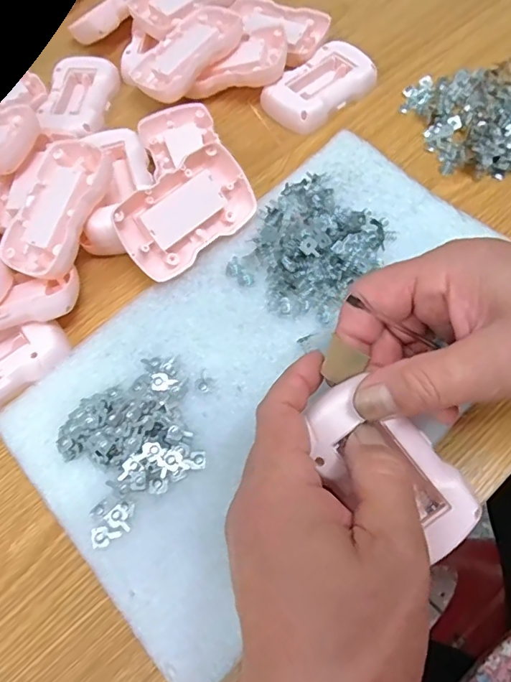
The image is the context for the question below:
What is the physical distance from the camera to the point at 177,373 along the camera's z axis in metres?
0.291

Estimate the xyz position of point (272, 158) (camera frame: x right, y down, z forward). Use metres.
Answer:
(0.013, -0.137, 0.373)

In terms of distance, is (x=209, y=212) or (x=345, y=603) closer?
(x=345, y=603)

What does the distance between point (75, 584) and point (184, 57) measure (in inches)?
14.40

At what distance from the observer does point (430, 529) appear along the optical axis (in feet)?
0.711

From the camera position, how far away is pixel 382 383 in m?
0.206

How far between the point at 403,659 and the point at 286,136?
1.111 feet

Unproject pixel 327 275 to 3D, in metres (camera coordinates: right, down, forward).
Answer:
(0.044, -0.040, 0.303)

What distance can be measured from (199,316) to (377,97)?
0.236m

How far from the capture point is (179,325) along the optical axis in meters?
0.308

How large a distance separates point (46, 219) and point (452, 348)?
0.251m

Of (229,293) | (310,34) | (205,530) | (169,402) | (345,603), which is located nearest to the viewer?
(345,603)

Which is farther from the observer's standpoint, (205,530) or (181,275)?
(181,275)

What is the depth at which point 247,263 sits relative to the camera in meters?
0.318

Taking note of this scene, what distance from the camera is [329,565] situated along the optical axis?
0.165m

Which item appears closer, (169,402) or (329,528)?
(329,528)

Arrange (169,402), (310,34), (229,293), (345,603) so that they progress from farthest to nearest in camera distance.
(310,34) → (229,293) → (169,402) → (345,603)

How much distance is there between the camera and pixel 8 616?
25.3cm

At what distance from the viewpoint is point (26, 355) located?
298mm

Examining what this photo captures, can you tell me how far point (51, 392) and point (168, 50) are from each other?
11.03 inches

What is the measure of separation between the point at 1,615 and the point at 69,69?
39.4 cm

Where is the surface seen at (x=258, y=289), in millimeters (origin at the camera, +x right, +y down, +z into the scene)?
(2, -32, 315)

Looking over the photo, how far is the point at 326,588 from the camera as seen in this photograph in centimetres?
16.0
